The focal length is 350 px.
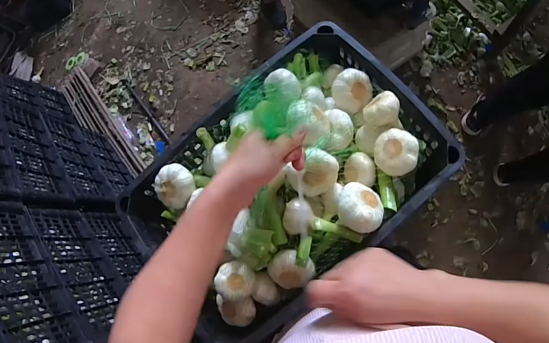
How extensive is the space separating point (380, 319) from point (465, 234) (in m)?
1.20

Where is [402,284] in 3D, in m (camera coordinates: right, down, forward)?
(0.116, 0.100, 0.286)

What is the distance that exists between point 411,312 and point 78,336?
686 millimetres

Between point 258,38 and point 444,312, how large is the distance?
158.0 centimetres

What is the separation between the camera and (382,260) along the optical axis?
31.6 cm

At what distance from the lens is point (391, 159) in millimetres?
415

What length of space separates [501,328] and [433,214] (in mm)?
1143

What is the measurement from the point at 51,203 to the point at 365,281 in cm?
93.4

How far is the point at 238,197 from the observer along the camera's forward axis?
1.065ft

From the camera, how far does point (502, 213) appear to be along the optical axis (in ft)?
4.01

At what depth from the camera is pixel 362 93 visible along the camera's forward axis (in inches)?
18.83

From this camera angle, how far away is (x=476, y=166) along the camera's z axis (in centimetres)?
128.7

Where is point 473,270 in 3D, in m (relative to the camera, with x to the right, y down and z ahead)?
(0.832, 0.391, 1.230)

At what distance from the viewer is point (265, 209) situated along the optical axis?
1.436 feet

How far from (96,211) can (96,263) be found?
0.26 meters

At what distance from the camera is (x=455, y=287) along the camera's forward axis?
0.27m

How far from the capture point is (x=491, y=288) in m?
0.26

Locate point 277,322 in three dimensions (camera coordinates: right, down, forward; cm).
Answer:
(0.2, 20.1, 43.2)
